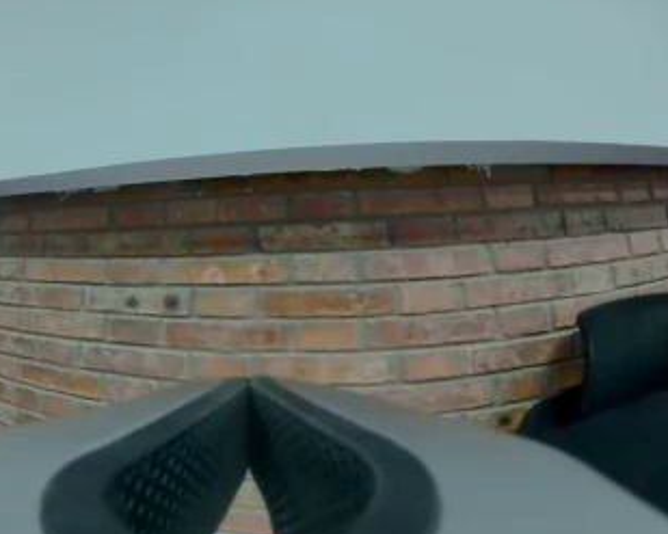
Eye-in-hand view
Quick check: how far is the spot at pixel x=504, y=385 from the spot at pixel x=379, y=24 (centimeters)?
69
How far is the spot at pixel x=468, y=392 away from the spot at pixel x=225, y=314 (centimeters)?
46
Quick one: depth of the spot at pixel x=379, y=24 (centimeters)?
49
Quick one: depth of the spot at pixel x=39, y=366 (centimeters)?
51
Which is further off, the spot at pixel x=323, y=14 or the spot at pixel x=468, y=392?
spot at pixel x=468, y=392
